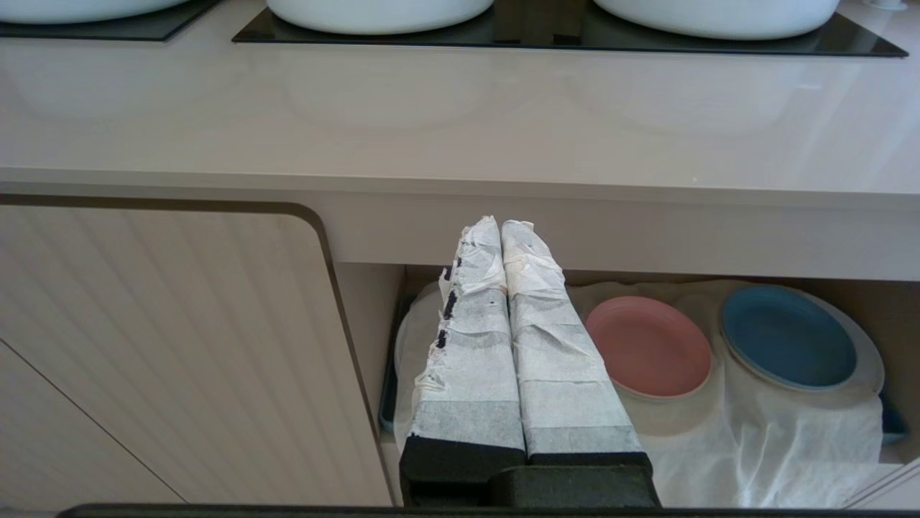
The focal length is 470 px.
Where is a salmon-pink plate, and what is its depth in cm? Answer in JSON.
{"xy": [649, 347], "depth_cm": 74.6}
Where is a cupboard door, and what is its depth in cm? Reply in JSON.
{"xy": [166, 352], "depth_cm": 53.3}
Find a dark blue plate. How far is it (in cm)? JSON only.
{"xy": [788, 337], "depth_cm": 74.7}
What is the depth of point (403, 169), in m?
0.367
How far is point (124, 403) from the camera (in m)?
0.620
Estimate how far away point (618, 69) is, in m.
0.504
